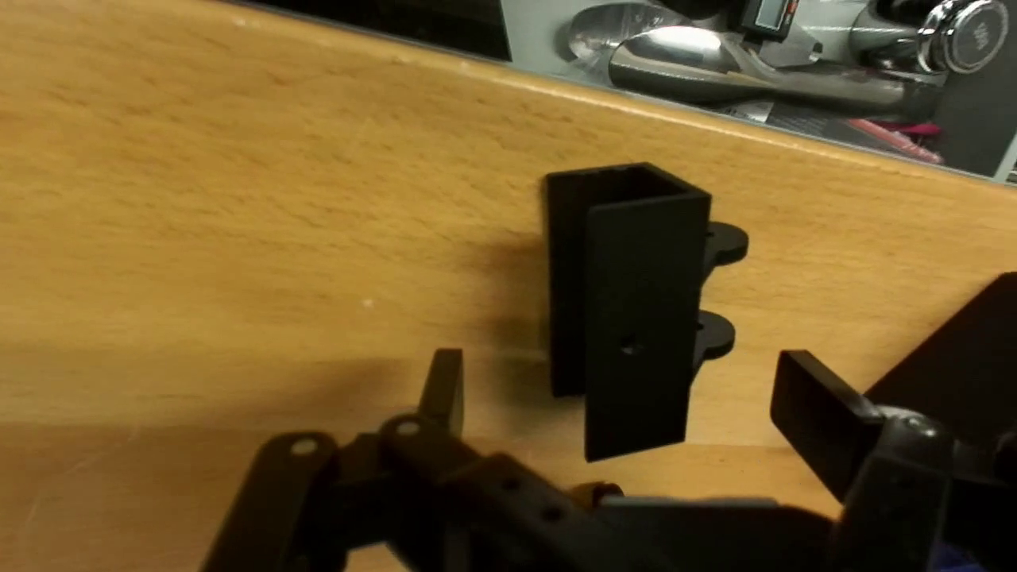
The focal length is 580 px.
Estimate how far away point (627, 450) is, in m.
0.166
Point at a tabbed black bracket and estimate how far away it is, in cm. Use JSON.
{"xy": [637, 245], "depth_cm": 13.9}
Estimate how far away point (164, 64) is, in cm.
12.9
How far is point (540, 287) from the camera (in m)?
0.177
